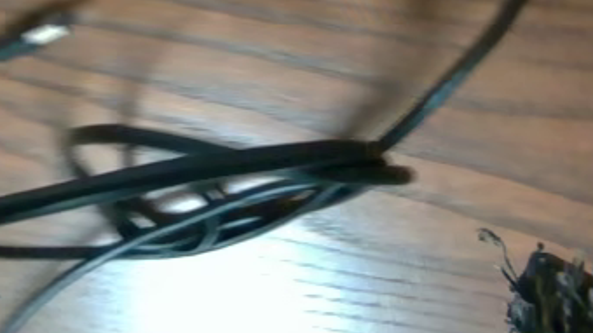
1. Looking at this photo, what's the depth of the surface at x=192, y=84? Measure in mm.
The surface at x=192, y=84 sits about 186 mm away.
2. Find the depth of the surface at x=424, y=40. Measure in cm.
It's about 17.7 cm away.
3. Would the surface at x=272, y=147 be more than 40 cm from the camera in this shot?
Nope
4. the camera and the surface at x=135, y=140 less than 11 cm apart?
Nope
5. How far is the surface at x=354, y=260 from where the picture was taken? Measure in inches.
7.9 in, roughly.
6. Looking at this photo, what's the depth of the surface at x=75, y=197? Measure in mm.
Looks like 199 mm.
